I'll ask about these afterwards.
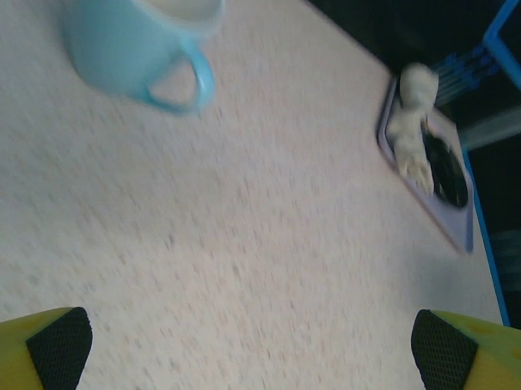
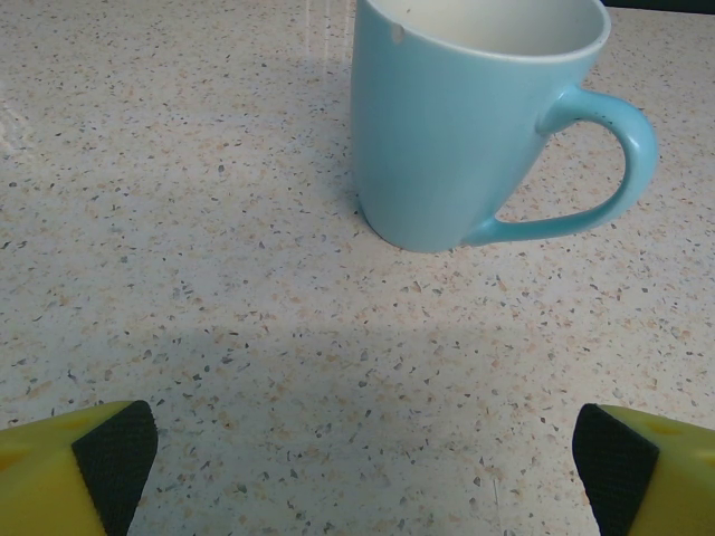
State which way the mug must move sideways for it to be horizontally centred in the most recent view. left
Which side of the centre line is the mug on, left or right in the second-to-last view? left
